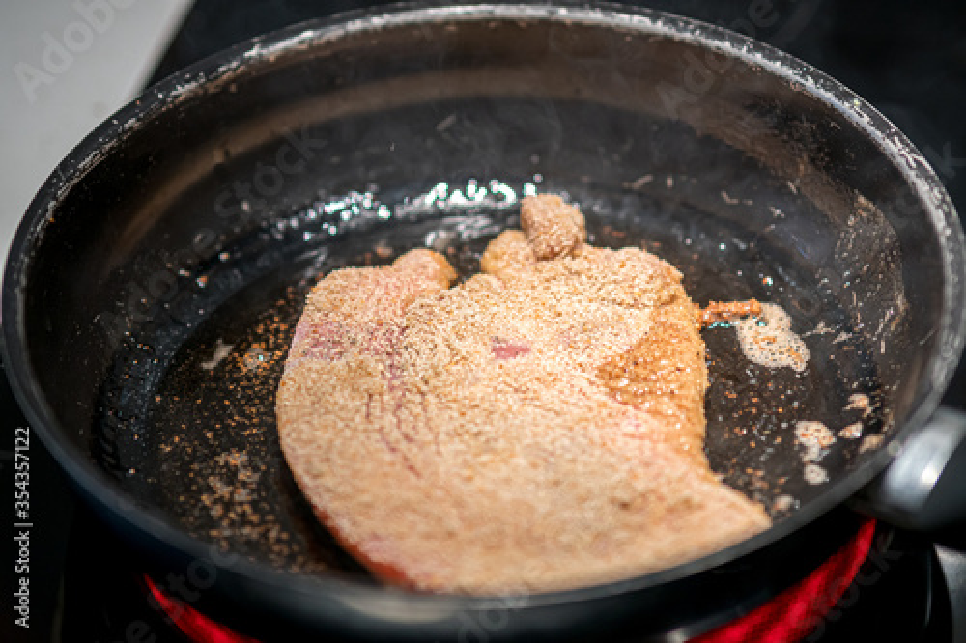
The sliced meat located at (509, 418) — how wide is it in reality? Around 12.7 centimeters
What's the distance from my viewpoint to the sliced meat located at (509, 418)? Around 35.5 centimeters
